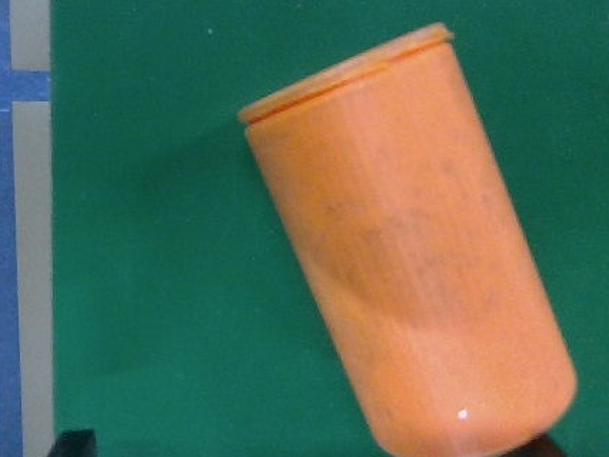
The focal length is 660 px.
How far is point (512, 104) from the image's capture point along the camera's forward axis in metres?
0.163

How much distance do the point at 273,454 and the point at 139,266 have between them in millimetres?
59

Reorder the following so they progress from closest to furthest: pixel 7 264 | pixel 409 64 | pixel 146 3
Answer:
1. pixel 409 64
2. pixel 146 3
3. pixel 7 264

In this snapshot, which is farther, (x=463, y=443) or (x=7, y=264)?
(x=7, y=264)

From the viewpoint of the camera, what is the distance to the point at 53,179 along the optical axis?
151 millimetres

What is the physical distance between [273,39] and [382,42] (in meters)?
0.026

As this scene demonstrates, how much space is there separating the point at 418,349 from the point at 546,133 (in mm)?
67

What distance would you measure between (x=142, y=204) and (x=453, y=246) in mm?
72

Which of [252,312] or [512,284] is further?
[252,312]

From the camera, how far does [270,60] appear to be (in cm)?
15.4

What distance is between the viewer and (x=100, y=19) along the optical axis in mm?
147

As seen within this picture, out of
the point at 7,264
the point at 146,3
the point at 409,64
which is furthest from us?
the point at 7,264

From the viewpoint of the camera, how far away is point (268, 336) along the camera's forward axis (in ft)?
0.542

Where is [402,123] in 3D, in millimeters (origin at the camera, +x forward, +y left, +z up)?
(126, -18, 20)

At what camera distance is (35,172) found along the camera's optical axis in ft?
0.704

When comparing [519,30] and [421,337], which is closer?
[421,337]

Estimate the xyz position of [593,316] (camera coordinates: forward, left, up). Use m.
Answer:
(0.174, -0.072, -0.022)

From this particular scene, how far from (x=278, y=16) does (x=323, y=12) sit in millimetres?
11

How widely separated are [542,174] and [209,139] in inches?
3.20

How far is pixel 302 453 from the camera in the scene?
6.77 inches

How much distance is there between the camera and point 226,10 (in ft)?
0.495

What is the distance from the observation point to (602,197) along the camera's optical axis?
169 millimetres

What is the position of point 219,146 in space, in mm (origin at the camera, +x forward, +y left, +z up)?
(156, 20, 19)
